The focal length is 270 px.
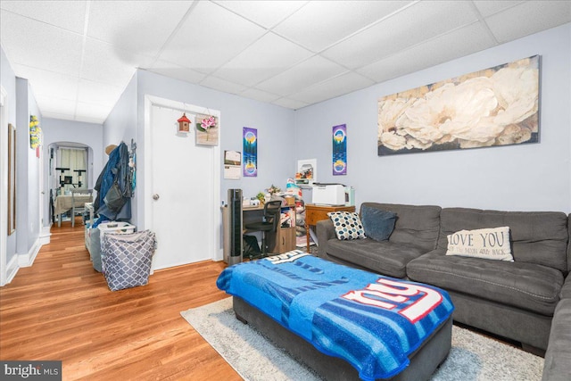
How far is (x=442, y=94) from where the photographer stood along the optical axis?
306cm

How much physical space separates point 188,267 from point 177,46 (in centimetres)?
269

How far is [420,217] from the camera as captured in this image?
3066 mm

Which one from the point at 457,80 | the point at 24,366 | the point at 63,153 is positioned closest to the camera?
the point at 24,366

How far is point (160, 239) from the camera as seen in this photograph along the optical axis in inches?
139

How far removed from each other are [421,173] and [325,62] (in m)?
1.78

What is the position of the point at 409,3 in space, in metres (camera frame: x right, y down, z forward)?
(0.97, -1.46, 2.08)

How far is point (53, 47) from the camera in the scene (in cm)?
281

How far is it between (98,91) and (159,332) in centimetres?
389

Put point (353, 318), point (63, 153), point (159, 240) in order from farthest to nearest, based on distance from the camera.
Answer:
point (63, 153) → point (159, 240) → point (353, 318)

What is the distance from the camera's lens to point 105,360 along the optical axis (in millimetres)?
1749

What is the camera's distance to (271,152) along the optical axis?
184 inches

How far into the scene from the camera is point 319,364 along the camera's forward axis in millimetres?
1496

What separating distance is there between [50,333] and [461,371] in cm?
292

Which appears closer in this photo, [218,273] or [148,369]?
[148,369]

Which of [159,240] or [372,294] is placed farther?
[159,240]

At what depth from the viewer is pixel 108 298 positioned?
2693mm

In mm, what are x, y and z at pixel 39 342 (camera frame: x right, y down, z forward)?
(-1789, 1104, 1942)

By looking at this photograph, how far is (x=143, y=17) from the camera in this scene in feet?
7.42

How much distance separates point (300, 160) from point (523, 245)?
3334mm

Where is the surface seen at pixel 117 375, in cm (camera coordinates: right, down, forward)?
(-102, 112, 161)

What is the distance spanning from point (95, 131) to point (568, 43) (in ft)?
28.0

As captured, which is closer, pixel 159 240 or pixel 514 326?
pixel 514 326
